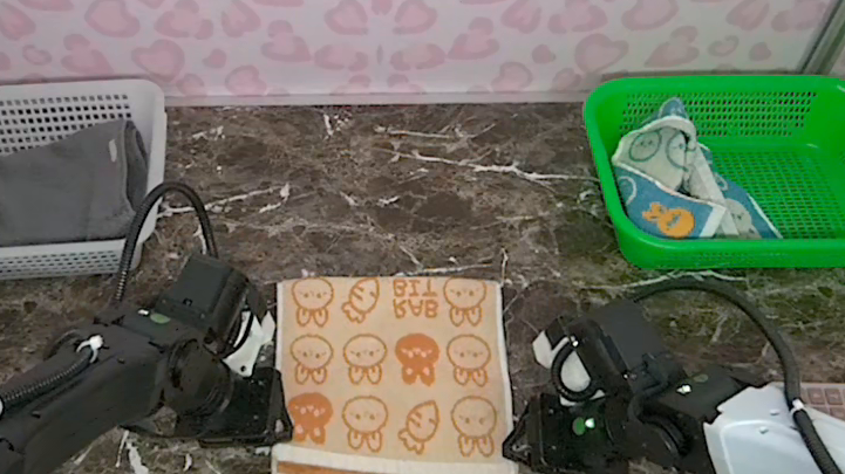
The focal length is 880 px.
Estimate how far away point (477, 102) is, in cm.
123.5
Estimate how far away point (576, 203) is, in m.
1.119
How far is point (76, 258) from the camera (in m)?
0.990
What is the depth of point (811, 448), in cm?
53.9
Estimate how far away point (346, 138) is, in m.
1.190
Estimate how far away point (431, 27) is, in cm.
117.6
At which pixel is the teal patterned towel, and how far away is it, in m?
(669, 186), 1.062 m
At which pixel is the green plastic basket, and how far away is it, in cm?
(842, 183), 112.3 cm
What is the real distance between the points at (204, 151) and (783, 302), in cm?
73.9
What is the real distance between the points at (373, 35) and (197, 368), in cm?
61.5
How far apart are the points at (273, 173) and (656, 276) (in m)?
0.493
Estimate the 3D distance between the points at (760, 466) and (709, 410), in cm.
4.8
